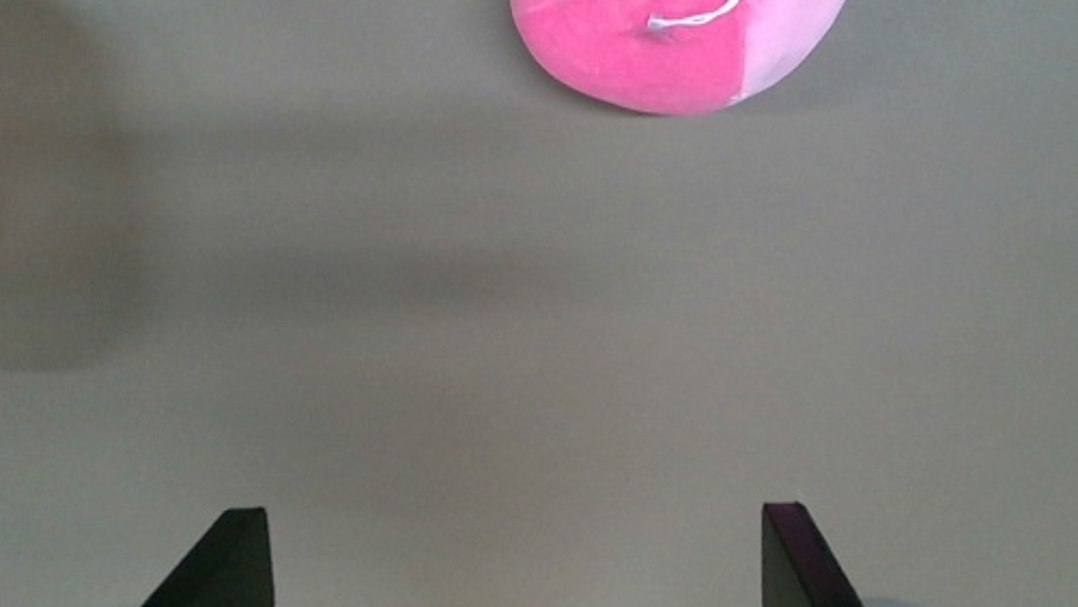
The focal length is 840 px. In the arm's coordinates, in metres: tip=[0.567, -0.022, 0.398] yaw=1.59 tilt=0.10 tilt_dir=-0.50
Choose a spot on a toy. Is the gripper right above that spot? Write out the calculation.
Toy: pixel (683, 3)
Going straight down, the gripper lands at: (577, 187)
Gap right in the picture ≈ 0.055 m
Gap up in the picture ≈ 0.111 m
Picture right, in the arm's axes = (cos(yaw), sin(yaw)) = (cos(1.59), sin(1.59)) = (-0.019, 1.000)
Picture up, in the arm's axes = (-sin(yaw), cos(yaw)) = (-1.000, -0.019)
Move = gap right × picture right + gap up × picture up = 0.055 × (-0.019, 1.000) + 0.111 × (-1.000, -0.019) = (-0.112, 0.053) m
Target = tip + move = (0.567, -0.022) + (-0.112, 0.053) = (0.455, 0.031) m
Distance to move = √((-0.112)² + 0.053²) = 0.124 m
Lined up (within 0.02 m)? 0.124 ≥ 0.02, so no
